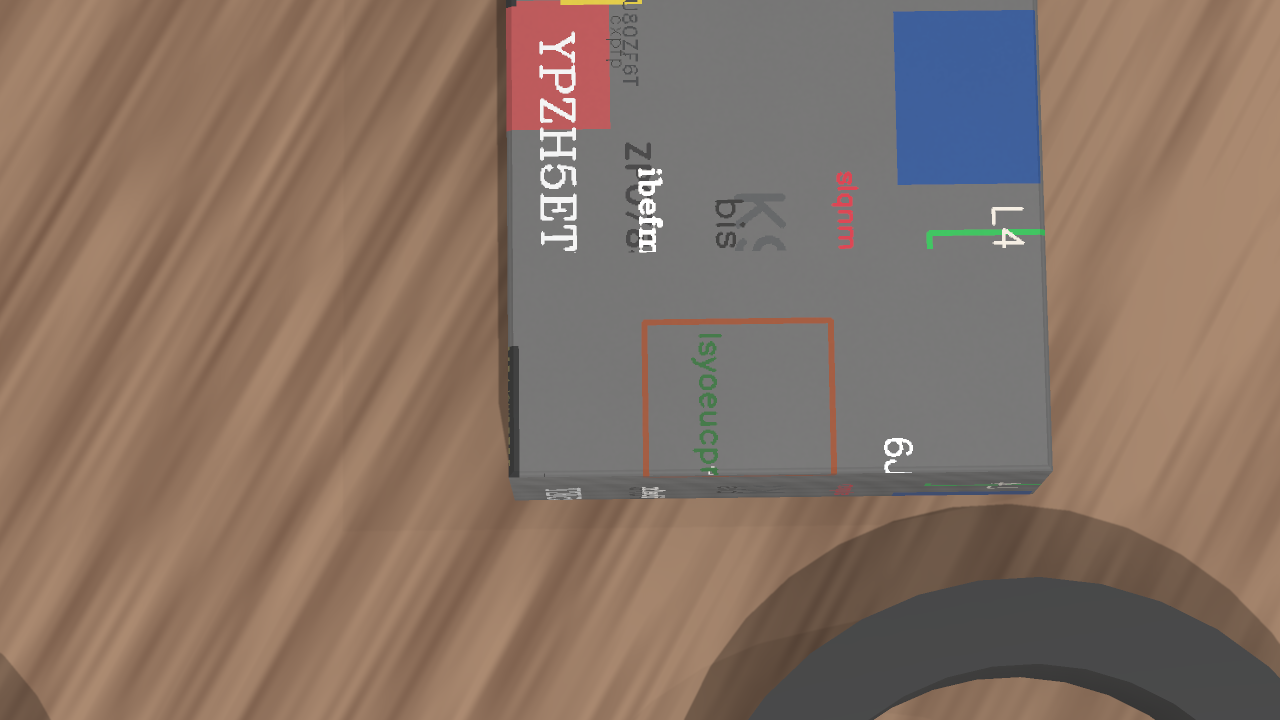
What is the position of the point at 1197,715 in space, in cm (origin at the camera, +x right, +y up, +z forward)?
(7.8, -5.0, 47.8)

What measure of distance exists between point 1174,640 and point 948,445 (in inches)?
1.65

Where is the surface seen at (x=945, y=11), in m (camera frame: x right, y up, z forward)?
(0.044, 0.051, 0.493)

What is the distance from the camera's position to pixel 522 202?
0.488m

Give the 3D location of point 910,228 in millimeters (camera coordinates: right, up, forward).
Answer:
(39, 19, 487)

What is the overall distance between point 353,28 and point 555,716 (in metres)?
0.110

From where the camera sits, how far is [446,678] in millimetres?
503

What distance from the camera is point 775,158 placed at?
1.604ft

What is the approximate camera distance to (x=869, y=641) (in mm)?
480

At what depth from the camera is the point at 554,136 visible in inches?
19.27

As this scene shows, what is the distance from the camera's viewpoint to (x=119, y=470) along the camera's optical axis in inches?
20.00

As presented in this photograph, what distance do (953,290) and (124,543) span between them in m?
0.129

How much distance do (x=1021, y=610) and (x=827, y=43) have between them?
0.283ft

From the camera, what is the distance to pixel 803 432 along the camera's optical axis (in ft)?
1.581

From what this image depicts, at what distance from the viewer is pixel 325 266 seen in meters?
0.513

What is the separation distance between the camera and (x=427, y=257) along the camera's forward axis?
1.685ft

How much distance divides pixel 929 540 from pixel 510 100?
0.297 ft

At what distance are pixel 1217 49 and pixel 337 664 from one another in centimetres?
16.3
